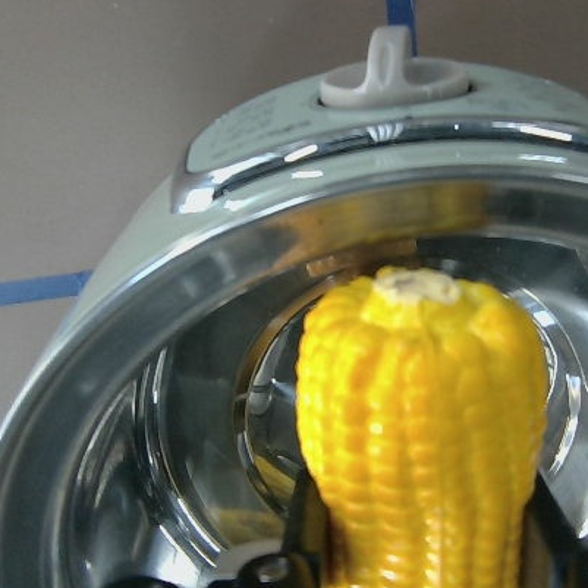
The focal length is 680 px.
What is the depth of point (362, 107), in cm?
16.1
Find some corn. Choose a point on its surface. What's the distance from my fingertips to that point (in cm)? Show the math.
Where the fingertips would meet: at (417, 506), depth ≈ 16.0 cm
Corn: at (421, 367), depth ≈ 12.8 cm
Forward = object depth - fingertip depth = 12.8 - 16.0 = -3.2 cm
Right of the fingertips ≈ -0.2 cm
Down from the fingertips ≈ -3.8 cm
Distance = sqrt(forward^2 + right^2 + down^2) = sqrt((-3.2)^2 + (-0.2)^2 + (-3.8)^2) = 5.0 cm
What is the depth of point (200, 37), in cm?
25.1
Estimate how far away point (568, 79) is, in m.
0.263
